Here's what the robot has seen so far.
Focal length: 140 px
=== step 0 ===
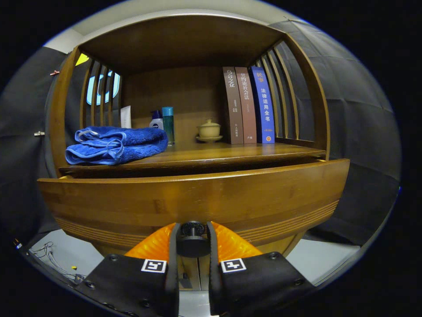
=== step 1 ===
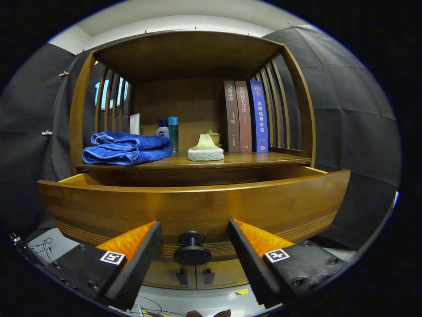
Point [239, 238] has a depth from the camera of 10.3 cm.
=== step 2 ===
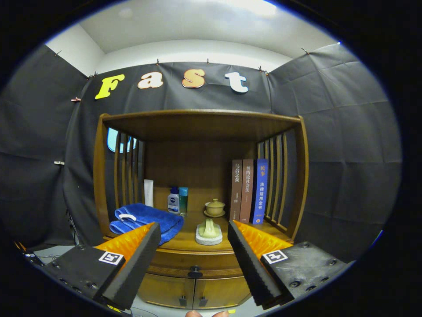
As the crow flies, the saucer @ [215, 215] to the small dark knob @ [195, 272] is 29.5 cm.
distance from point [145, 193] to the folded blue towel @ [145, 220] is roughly 23.4 cm
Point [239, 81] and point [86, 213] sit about 201.1 cm from each other.
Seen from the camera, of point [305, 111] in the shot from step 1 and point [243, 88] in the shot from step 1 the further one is point [243, 88] in the shot from step 1.
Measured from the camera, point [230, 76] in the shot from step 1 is 54.9 cm away.
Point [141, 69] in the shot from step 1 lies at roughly 39.7 cm from the camera.
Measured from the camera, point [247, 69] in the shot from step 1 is 47.3 cm away.
